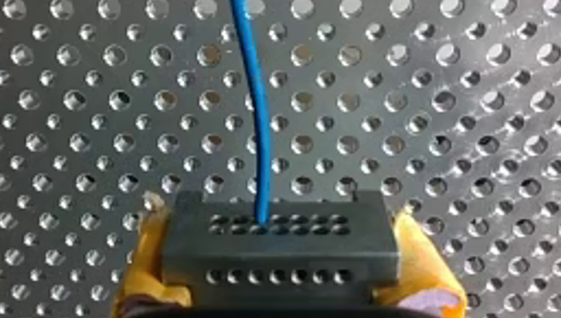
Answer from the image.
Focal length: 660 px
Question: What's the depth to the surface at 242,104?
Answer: 29 cm

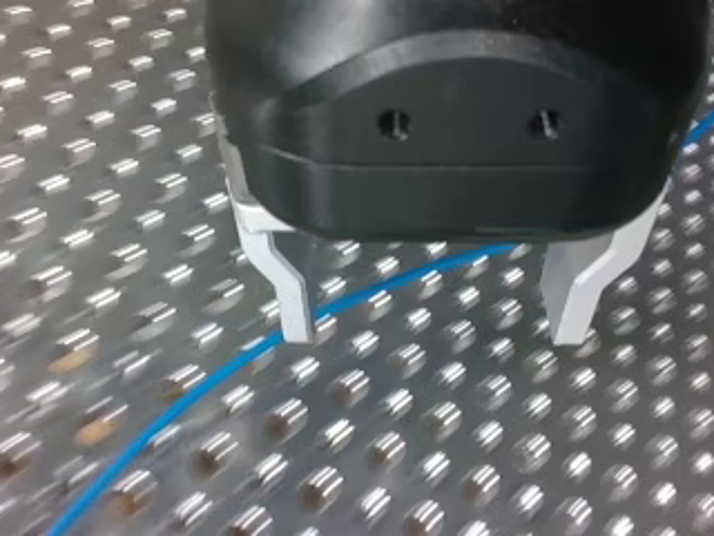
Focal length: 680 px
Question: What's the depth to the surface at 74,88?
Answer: 22 cm

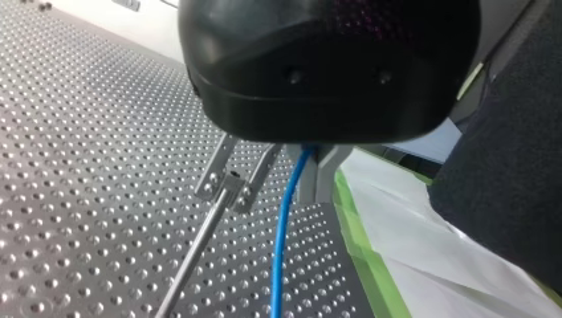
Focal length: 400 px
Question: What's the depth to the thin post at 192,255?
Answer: 24 cm

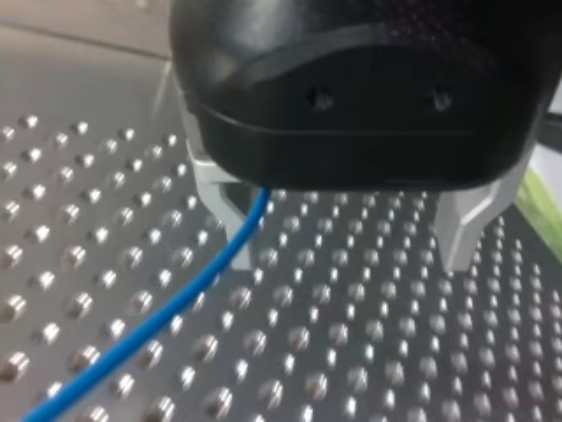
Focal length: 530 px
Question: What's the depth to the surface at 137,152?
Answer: 25 cm

